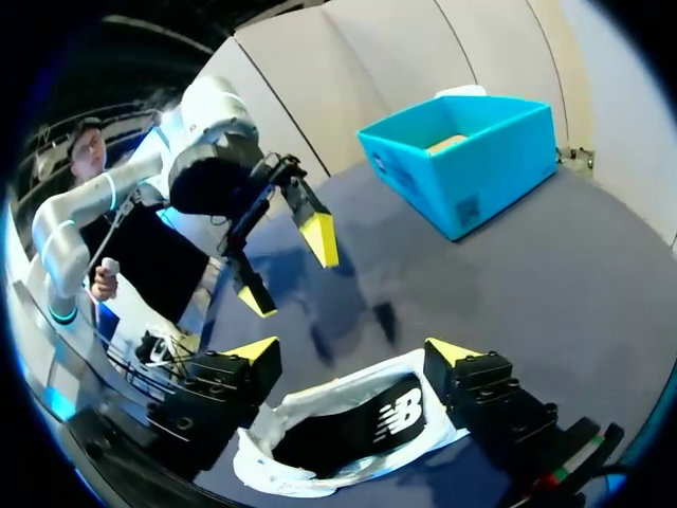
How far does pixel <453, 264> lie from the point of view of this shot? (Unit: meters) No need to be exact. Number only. 0.29
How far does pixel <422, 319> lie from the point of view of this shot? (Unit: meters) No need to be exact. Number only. 0.26
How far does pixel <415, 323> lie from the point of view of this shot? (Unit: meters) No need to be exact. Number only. 0.26
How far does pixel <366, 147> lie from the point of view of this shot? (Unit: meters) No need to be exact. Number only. 0.50
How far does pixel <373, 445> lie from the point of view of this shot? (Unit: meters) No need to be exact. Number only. 0.14
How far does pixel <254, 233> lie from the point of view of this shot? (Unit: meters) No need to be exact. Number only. 0.81
